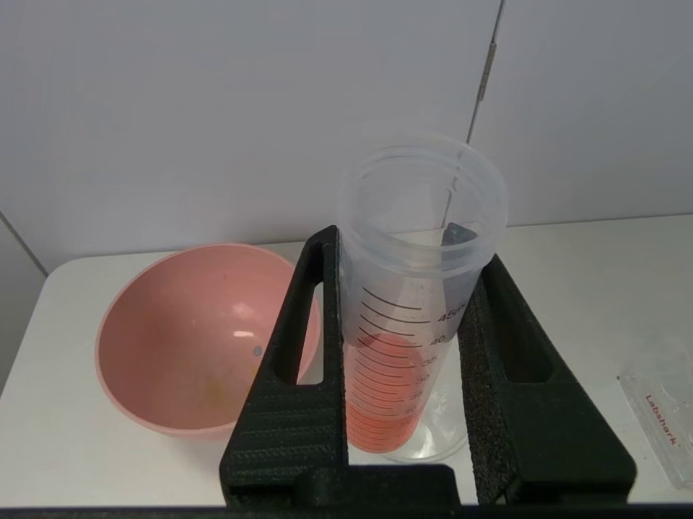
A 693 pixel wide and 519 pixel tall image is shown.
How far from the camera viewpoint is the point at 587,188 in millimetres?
460

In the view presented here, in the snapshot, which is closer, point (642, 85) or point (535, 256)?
point (642, 85)

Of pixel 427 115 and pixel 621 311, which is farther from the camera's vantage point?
pixel 621 311

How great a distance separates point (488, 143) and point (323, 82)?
15.6cm

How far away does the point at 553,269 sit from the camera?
0.456m

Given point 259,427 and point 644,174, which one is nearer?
point 259,427

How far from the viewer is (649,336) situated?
1.337 ft

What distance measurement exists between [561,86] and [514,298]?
1.101 ft

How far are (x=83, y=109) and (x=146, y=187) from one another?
0.262 feet

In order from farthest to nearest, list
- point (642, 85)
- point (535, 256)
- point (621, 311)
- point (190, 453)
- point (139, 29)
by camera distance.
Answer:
point (535, 256) → point (621, 311) → point (642, 85) → point (190, 453) → point (139, 29)

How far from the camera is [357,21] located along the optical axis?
0.310 m

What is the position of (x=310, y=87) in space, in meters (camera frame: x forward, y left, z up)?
(0.344, 0.027, 0.127)

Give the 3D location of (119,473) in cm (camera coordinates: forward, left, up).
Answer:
(33.8, 16.3, -15.4)

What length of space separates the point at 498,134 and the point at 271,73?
197mm

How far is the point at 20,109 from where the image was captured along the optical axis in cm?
33.1

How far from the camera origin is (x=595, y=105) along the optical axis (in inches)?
15.09

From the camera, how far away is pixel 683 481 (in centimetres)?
32.4

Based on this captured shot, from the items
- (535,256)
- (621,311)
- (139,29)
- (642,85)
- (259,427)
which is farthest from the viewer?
(535,256)

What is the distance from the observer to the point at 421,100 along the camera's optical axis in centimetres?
36.3

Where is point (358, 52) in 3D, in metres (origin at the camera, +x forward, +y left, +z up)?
(0.327, -0.009, 0.147)

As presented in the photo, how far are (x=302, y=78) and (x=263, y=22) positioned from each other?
0.046 meters

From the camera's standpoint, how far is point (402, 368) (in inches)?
4.60

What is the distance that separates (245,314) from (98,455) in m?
0.147
